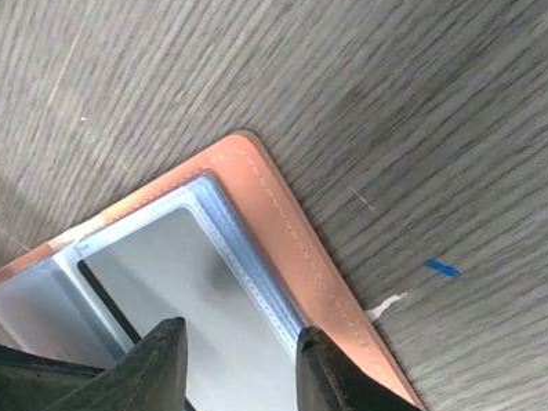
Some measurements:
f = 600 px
Let me know the depth of the surface at (465, 0).
105mm
Tell me the distance from the camera to the surface at (293, 341).
163mm
Does the gap between the lens and the surface at (116, 86) exceed 210mm? Write 1 for yes and 0 for no.
0
